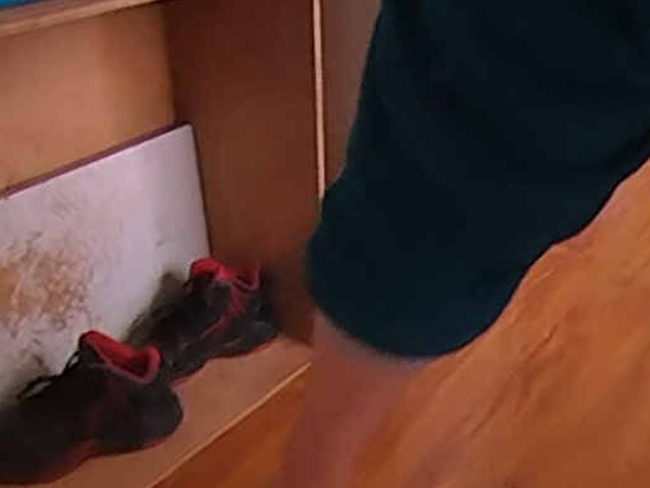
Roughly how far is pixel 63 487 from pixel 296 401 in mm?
335

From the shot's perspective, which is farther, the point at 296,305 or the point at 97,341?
the point at 296,305

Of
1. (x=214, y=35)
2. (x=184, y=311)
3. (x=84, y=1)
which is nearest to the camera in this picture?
(x=84, y=1)

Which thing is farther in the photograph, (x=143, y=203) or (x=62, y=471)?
(x=143, y=203)

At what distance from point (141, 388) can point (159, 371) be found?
0.036 m

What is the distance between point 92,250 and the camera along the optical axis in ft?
3.973

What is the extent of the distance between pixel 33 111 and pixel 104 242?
0.224 metres

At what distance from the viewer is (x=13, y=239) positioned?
1106 millimetres

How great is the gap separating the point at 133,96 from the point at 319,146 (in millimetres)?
284

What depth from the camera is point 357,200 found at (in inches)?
14.93

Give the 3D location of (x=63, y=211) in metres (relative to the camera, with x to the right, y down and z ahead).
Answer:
(-0.346, -0.041, 1.154)

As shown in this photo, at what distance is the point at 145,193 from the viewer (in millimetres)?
1267

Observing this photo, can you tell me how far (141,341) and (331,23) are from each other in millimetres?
519

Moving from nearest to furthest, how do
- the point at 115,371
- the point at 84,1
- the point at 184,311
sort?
the point at 84,1, the point at 115,371, the point at 184,311

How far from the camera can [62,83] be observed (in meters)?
1.090

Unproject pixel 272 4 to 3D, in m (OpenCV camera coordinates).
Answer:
(-0.061, -0.280, 1.019)

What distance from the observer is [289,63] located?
3.587 ft

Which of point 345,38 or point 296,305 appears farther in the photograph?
point 296,305

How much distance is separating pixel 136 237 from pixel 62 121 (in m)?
0.210

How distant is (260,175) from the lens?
1.196m

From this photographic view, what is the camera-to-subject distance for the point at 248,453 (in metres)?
1.128

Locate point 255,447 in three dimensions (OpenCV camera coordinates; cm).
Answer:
(-9.2, 27.3, 113.4)

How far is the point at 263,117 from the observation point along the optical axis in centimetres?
112.4
